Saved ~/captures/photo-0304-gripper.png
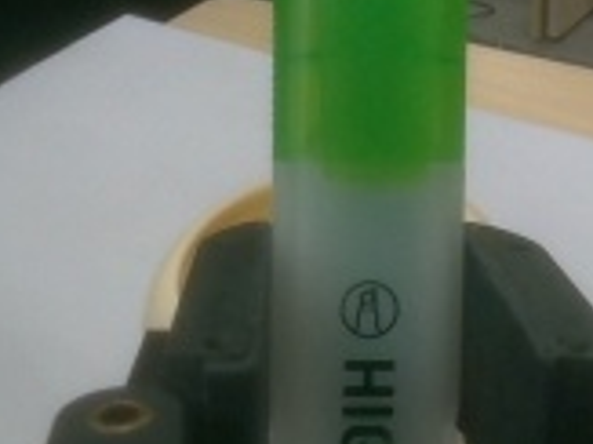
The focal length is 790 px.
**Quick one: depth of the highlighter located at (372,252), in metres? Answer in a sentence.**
The highlighter located at (372,252) lies at roughly 0.081 m from the camera.

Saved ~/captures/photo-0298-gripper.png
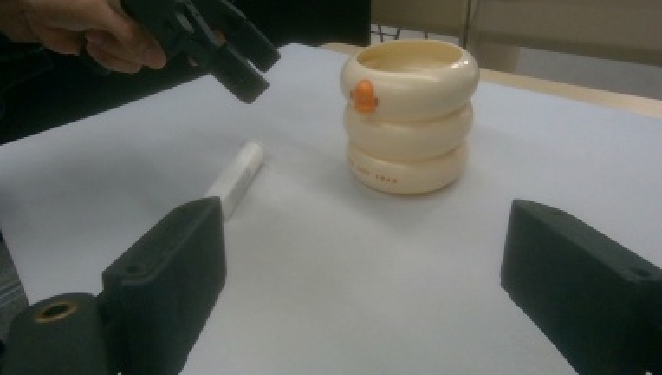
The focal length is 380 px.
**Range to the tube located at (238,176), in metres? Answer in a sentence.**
The photo places the tube located at (238,176) at a depth of 0.317 m.

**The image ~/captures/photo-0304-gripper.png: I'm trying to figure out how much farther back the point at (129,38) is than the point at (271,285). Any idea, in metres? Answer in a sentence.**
Seen from the camera, the point at (129,38) lies further off than the point at (271,285) by about 0.498 m.

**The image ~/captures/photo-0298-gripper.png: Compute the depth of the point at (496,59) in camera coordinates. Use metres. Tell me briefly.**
The depth at the point at (496,59) is 1.903 m.

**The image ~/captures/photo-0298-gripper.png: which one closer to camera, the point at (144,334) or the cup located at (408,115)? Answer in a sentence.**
Of the point at (144,334) and the cup located at (408,115), the one in front from the camera's view is the point at (144,334).

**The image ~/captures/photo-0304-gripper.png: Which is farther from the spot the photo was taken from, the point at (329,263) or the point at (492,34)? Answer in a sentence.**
Depth comparison of the point at (329,263) and the point at (492,34): the farther is the point at (492,34).

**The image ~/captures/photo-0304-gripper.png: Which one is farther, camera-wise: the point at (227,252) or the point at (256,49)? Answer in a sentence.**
In terms of distance to the camera, between the point at (227,252) and the point at (256,49) the larger belongs to the point at (256,49).

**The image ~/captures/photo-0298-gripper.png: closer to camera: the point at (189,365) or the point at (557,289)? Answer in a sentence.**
Checking the point at (189,365) against the point at (557,289), the one with less depth is the point at (557,289).

